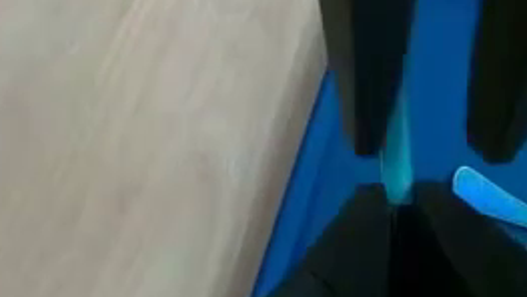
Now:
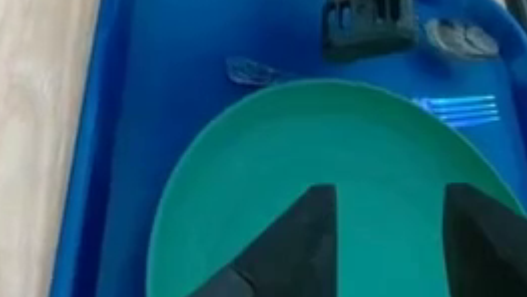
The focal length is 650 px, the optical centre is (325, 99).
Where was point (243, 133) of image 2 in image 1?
out of view
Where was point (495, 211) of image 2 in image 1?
on the gripper
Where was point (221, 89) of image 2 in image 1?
hidden
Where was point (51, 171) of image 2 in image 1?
[214, 287]
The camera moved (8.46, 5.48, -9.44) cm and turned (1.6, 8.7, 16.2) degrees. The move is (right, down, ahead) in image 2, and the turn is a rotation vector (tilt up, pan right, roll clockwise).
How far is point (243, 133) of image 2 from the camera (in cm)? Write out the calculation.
Same point in image 1: out of view, so can't triangulate
Depth ≈ 36.7 cm
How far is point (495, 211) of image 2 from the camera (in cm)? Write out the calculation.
Same point in image 1: it moves with the camera, so can't triangulate
Depth ≈ 9.2 cm
